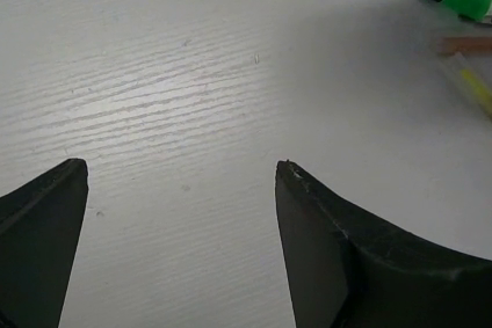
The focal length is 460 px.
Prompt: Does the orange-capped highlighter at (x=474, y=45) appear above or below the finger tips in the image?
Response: Above

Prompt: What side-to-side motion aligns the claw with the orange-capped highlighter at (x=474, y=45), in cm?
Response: 20 cm to the right

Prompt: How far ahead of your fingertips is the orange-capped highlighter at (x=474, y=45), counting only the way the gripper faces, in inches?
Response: Approx. 6 in

